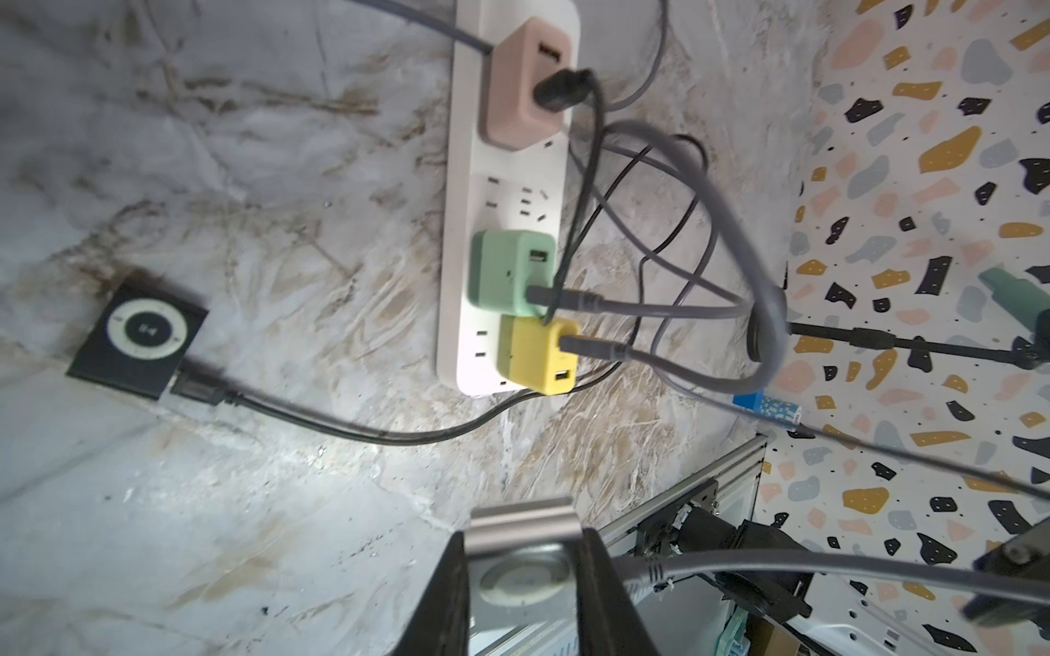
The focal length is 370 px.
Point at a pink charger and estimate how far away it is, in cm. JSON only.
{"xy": [525, 86], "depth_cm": 16.7}
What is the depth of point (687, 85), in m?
0.36
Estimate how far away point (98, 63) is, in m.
0.14
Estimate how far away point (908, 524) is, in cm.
58.3
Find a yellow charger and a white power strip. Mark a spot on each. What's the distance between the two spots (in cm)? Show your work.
Yellow charger: at (536, 353), depth ≈ 21.0 cm
White power strip: at (500, 188), depth ≈ 21.8 cm
Offset in the image plane ≈ 9.4 cm
Depth offset = 21.8 - 21.0 = 0.8 cm
Straight-line distance = √(offset in the image plane² + depth offset²) = √(9.4² + 0.8²) = 9.4 cm
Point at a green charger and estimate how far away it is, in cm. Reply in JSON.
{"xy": [508, 274], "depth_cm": 18.8}
